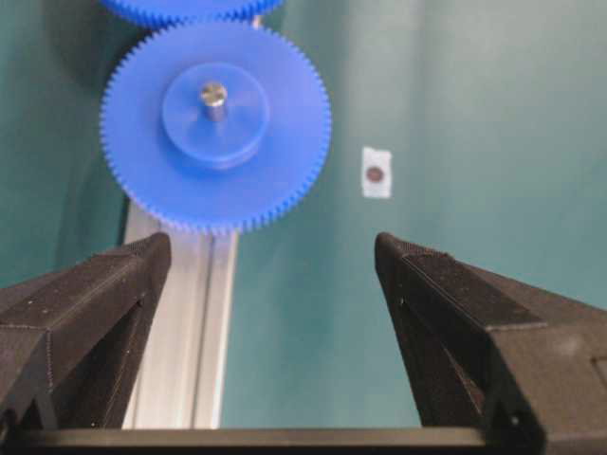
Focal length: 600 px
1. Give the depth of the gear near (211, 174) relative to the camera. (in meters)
~0.310 meters
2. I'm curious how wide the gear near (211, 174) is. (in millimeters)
~121 millimeters
